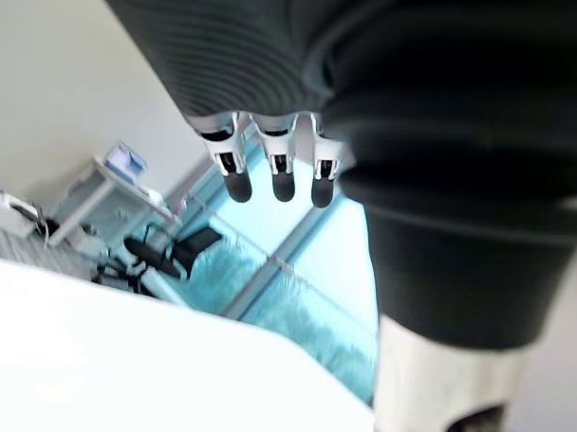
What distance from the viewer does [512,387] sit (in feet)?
0.236

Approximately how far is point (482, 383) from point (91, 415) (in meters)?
0.303

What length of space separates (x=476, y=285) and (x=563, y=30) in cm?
4.6

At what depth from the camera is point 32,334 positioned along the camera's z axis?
274 millimetres

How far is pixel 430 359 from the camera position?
0.071m

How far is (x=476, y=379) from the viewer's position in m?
0.069

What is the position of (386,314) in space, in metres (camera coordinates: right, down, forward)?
(0.027, 0.027, 0.078)

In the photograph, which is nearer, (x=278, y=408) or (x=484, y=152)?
(x=484, y=152)

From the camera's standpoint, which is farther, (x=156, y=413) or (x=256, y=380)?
(x=256, y=380)

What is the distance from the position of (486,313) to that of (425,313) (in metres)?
0.012

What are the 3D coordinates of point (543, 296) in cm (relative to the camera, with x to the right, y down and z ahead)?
(5.6, 1.8, 6.1)

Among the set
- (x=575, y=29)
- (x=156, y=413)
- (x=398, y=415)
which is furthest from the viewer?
(x=156, y=413)

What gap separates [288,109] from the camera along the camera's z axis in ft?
0.262

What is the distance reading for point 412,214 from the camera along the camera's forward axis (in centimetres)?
6.0

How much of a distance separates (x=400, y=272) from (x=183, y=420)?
357 mm

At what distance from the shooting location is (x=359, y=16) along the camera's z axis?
0.051m

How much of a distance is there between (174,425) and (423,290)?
13.56 inches

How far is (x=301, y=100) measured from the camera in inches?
3.00

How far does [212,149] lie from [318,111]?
65 mm

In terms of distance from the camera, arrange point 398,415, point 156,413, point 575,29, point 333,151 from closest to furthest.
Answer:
point 575,29, point 398,415, point 333,151, point 156,413

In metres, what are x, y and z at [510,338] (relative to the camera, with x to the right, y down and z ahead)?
(0.051, 0.028, 0.064)

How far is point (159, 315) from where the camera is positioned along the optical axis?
519 mm
